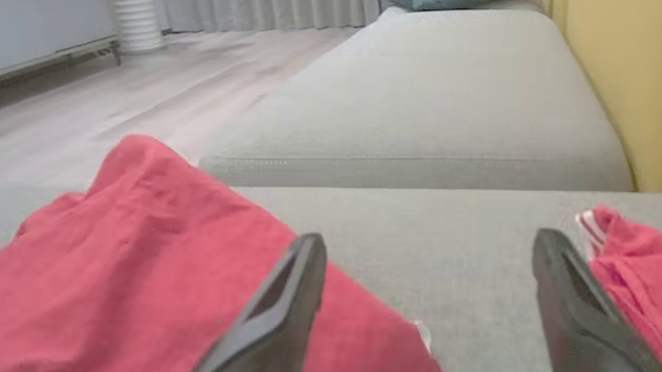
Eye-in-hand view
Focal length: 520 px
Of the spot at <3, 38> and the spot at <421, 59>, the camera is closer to the spot at <421, 59>.
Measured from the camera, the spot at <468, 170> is 58.0 centimetres away.
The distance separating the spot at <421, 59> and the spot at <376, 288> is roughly 69.3 centimetres.
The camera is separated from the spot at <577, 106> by 66.2 centimetres.
